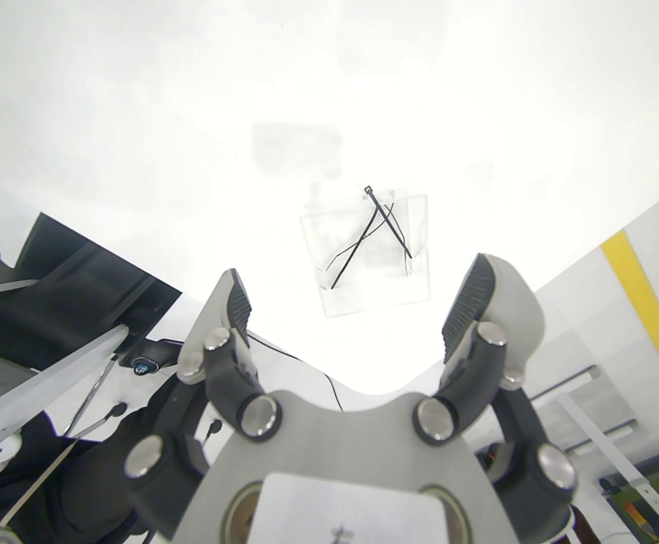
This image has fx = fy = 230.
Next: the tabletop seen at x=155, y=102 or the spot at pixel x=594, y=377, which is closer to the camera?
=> the tabletop seen at x=155, y=102
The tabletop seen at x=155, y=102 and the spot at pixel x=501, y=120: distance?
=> roughly 26.2 centimetres
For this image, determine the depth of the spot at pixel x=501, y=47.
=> roughly 14.0 centimetres
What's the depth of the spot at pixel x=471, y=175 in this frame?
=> roughly 18.2 centimetres
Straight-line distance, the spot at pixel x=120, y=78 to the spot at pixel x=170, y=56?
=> roughly 4.0 centimetres
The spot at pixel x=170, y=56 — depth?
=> roughly 15.6 centimetres
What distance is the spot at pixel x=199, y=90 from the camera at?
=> roughly 16.4 centimetres
